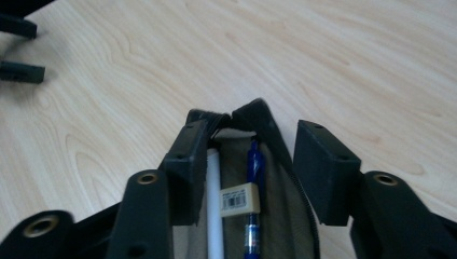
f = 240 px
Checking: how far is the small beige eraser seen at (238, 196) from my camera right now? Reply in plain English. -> The small beige eraser seen at (238, 196) is at a depth of 19.1 centimeters.
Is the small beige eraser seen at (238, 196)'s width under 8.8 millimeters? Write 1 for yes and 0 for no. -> 0
